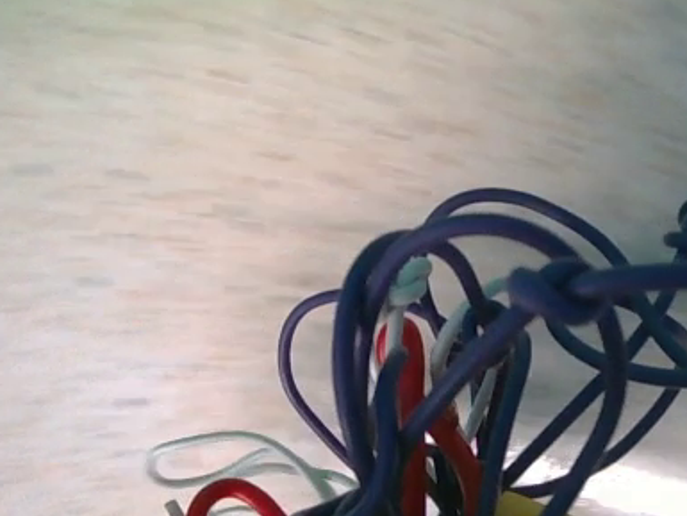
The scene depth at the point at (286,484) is 18.2cm.
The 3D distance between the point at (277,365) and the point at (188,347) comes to 3.1cm.
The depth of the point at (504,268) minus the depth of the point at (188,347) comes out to -5.4cm.
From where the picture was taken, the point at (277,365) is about 17.6cm away.
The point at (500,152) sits 13.4cm from the camera.
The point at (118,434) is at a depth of 21.8cm.
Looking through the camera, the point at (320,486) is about 17.5cm away.
